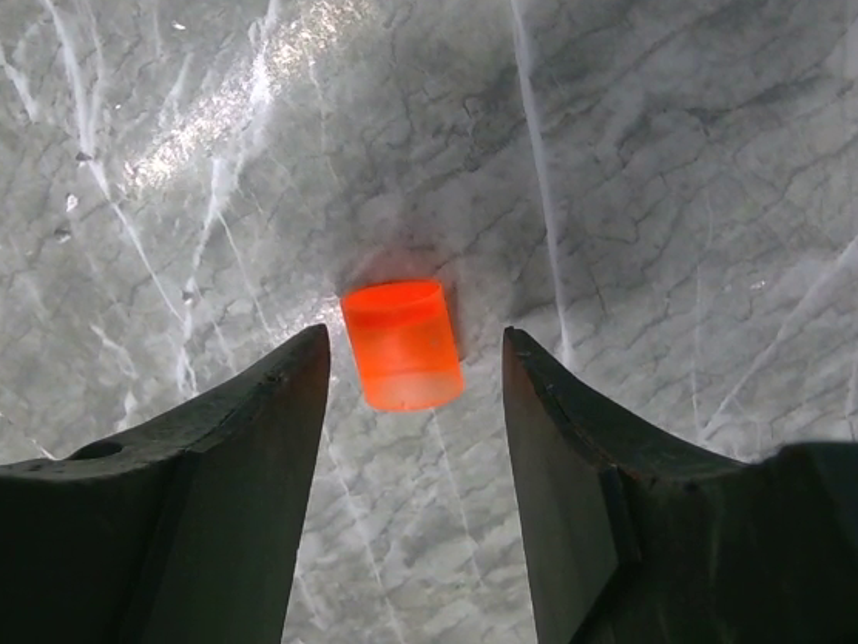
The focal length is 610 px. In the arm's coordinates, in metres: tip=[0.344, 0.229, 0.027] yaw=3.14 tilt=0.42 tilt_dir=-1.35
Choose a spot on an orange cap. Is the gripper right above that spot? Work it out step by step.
Orange cap: pixel (400, 334)
Where the gripper would land: (413, 346)
Gap right in the picture ≈ -0.003 m
Gap up in the picture ≈ 0.003 m
Picture right, in the arm's axes = (cos(yaw), sin(yaw)) = (cos(3.14), sin(3.14)) = (-1.000, 0.002)
Picture up, in the arm's axes = (-sin(yaw), cos(yaw)) = (-0.002, -1.000)
Move = gap right * picture right + gap up * picture up = -0.003 * (-1.000, 0.002) + 0.003 * (-0.002, -1.000) = (0.003, -0.003) m
New position = tip + move = (0.344, 0.229) + (0.003, -0.003) = (0.347, 0.226) m
Length of the move = sqrt(0.003^2 + (-0.003)^2) = 0.004 m
Lined up (within 0.02 m)? 0.004 < 0.02, so yes
